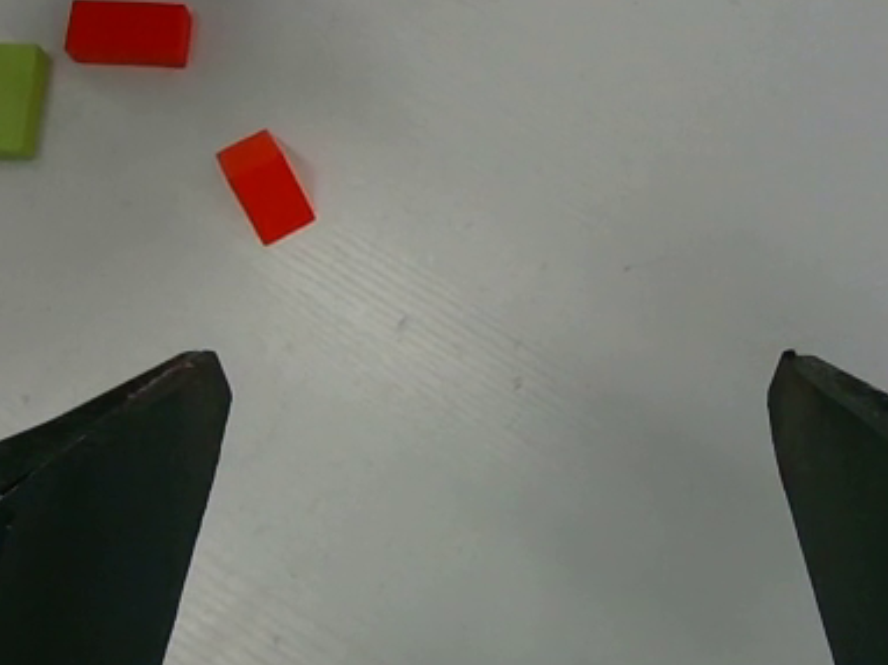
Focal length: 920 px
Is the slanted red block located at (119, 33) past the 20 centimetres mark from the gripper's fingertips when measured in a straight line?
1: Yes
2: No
1: Yes
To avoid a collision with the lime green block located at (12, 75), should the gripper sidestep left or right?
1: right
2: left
1: right
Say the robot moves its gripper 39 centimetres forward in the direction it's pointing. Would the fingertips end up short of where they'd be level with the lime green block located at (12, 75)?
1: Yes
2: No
2: No
